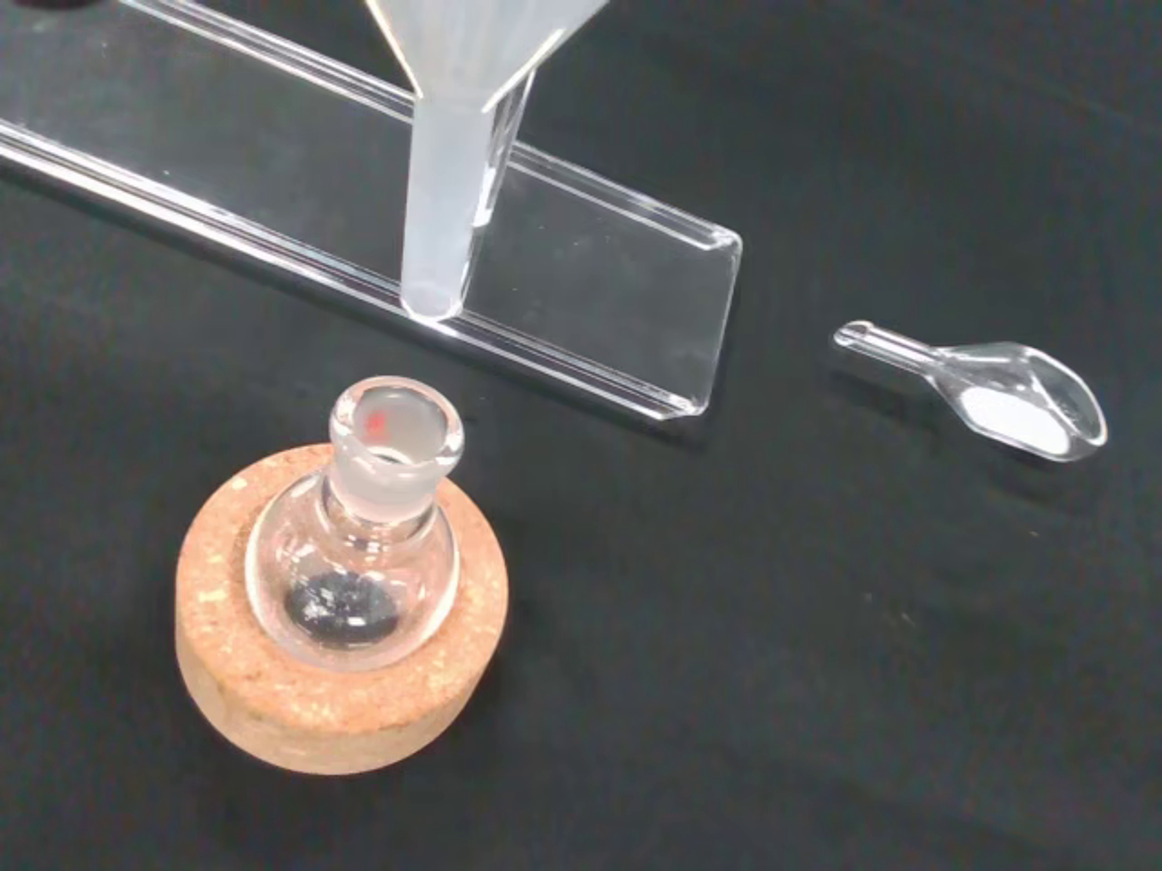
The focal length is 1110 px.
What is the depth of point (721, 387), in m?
0.382
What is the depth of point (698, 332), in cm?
38.5
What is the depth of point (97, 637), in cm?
26.7
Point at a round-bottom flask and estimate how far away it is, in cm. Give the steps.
Pixel: (353, 554)
Edges: (256, 520), (448, 526)
Apparent span = sqrt((448 - 256)**2 + (526 - 520)**2) = 192 px
Actual span ~ 4.4 cm
Depth = focal length * actual span / apparent span = 1110 * 4.4 / 192 = 25.4 cm
